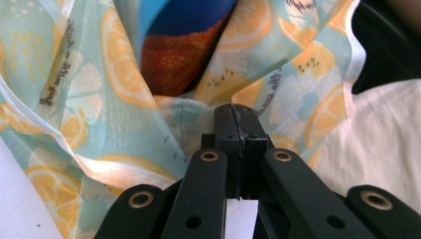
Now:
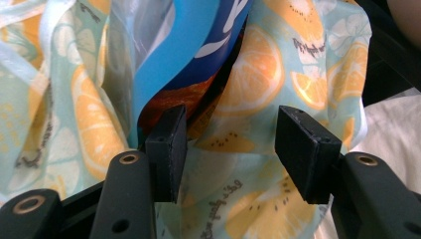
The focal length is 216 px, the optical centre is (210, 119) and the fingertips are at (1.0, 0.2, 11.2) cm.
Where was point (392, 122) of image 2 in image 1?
[385, 103]
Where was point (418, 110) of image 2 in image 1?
[411, 92]
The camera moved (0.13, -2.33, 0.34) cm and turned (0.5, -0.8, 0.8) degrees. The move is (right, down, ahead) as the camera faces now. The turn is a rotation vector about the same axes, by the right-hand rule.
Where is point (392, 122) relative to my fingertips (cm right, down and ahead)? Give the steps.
In image 1: (385, 103)
Lens distortion: small
With the camera's turn undone = (385, 103) rotated by (-0.5, 0.8, -0.8) degrees = (390, 102)
Disparity in y = 102 − 122 = -20 px
Pixels from centre = 102 − 119 = -17 px
Depth = (focal length × move down − pixels from centre × move ahead) ÷ disparity = (216 × (-2.33) − (-17) × 0.34) ÷ (-20) = (-503.28 − (-5.78)) ÷ (-20) = -497.5 ÷ (-20) = 24.9 cm
Right of the camera ≈ 21.2 cm
Down from the camera ≈ 0.4 cm
Offset = (right, down, depth) − fingertips = (21.2, 0.4, 24.9) − (1.0, 0.2, 11.2) = (20.2, 0.2, 13.7) cm
Between the fingers? no
